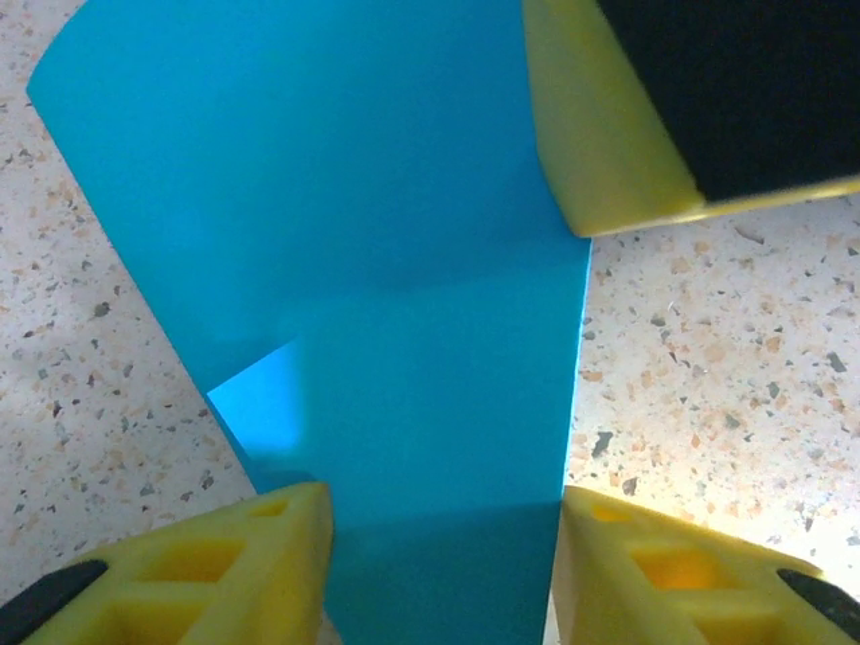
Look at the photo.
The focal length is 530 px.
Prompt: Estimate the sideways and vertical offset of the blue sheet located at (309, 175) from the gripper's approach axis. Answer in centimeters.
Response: 2.6 centimeters to the left; 5.1 centimeters up

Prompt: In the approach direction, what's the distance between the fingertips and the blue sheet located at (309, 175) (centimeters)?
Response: 4.0 centimeters

